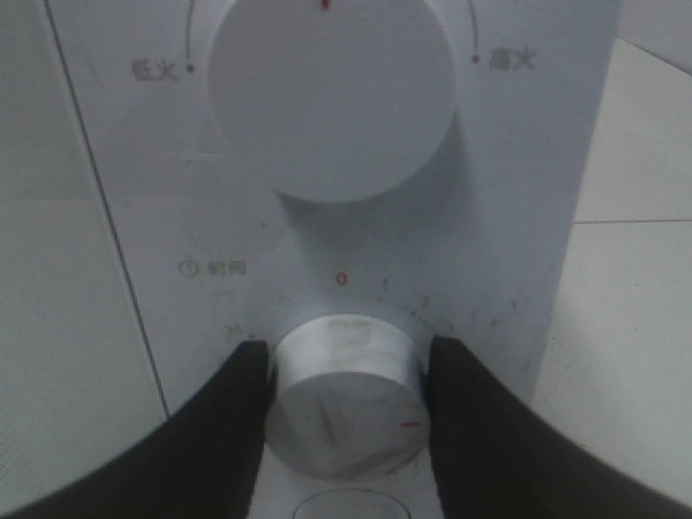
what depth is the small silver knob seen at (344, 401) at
Its depth is about 0.110 meters.
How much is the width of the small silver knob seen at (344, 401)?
Just about 0.031 meters.
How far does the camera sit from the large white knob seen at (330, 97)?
Around 0.080 meters.
